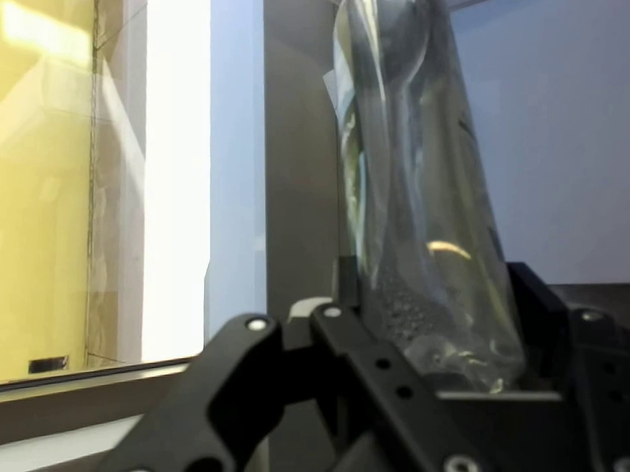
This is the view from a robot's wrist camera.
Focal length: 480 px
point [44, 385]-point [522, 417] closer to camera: point [522, 417]
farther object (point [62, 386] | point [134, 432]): point [62, 386]
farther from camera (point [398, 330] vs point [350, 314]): point [398, 330]
